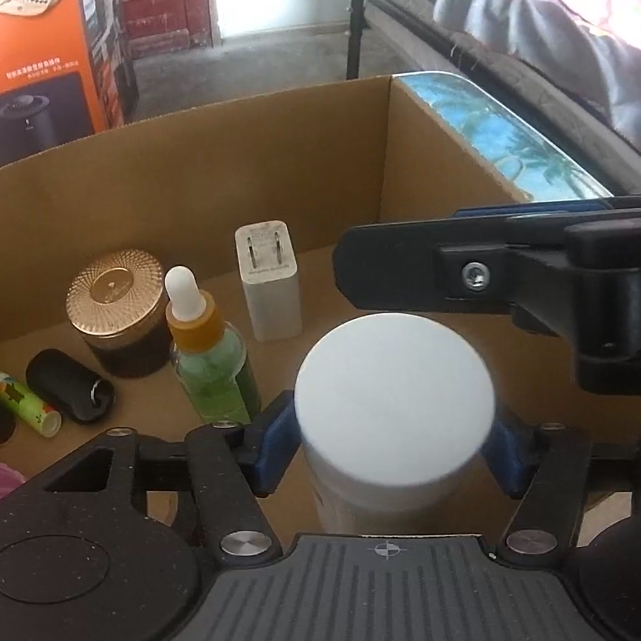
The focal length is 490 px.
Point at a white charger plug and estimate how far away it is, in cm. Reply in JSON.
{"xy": [268, 284], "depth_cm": 21.7}
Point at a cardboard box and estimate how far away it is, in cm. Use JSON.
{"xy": [131, 175], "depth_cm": 20.6}
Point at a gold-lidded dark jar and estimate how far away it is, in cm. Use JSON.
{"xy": [113, 290], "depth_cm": 20.7}
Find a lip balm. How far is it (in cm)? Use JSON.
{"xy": [20, 399], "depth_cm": 19.0}
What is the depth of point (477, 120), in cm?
43.1
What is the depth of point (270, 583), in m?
0.052
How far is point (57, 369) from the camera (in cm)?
20.7
